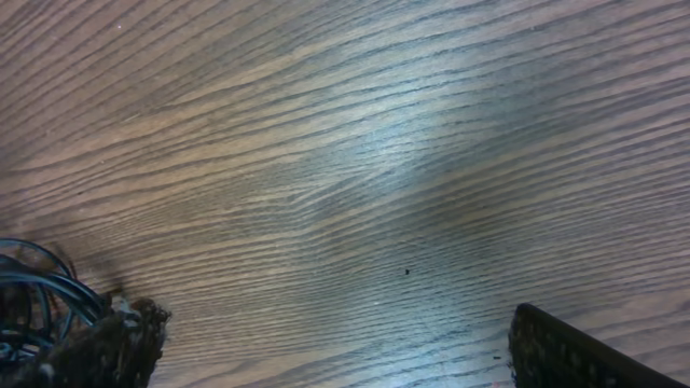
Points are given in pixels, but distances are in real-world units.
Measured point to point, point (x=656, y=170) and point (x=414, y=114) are 10.9 cm apart.
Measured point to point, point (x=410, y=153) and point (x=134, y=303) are 20.5 cm apart.
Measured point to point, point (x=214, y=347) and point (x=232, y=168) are 11.5 cm apart.
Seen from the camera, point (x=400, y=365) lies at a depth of 19.3 cm.
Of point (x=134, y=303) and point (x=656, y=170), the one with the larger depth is point (x=134, y=303).
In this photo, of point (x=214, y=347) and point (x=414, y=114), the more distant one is point (x=214, y=347).
